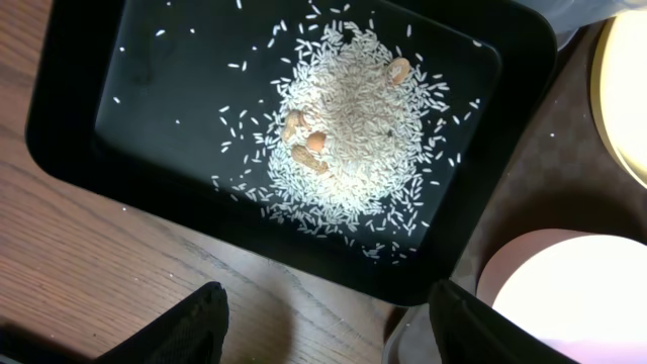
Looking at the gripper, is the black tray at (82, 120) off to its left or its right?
left
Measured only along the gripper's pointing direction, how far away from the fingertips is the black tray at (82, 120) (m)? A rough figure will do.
approximately 0.14 m
